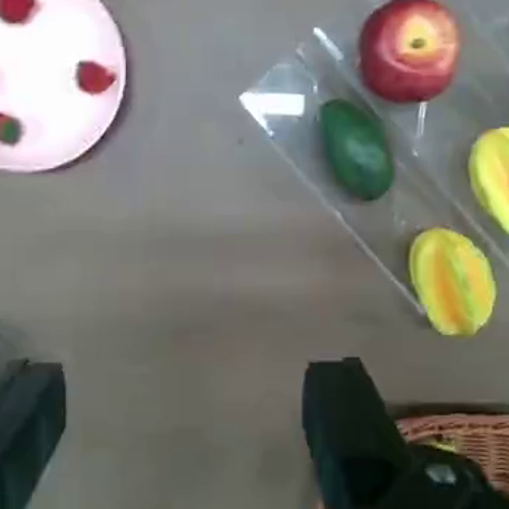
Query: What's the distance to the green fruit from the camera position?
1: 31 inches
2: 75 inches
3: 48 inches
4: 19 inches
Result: 4
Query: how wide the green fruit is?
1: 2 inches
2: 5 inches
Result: 1
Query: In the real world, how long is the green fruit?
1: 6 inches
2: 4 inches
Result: 2
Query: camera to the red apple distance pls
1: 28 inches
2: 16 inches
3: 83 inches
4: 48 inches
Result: 2
